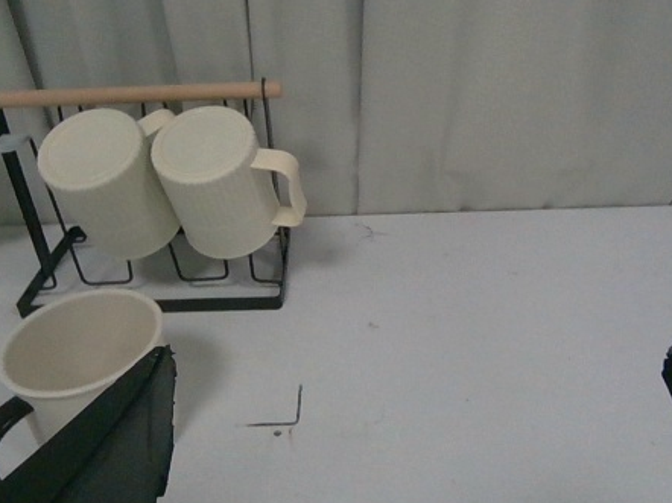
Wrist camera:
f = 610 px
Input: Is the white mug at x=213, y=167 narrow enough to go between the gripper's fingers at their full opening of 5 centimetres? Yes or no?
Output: no
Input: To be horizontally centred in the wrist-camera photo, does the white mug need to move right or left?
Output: right
